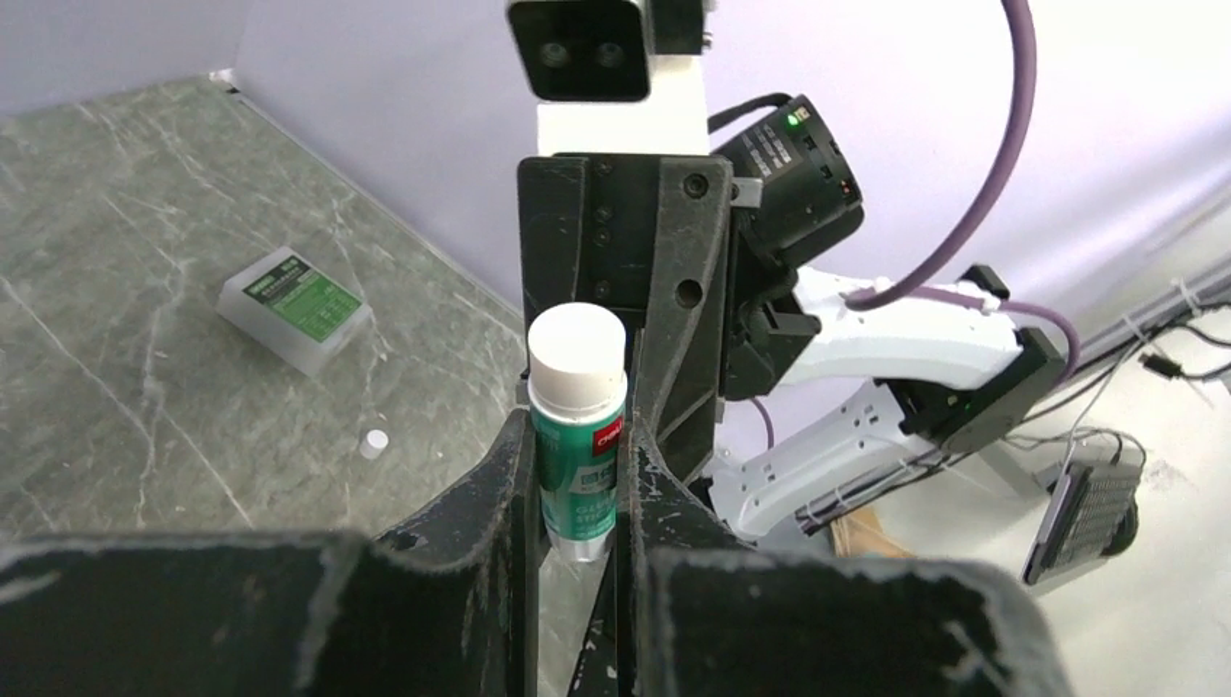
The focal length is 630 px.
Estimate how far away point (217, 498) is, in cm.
47.6
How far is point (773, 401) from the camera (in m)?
0.891
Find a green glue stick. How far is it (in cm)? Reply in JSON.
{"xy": [575, 337], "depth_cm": 11.4}
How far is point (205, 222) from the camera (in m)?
0.620
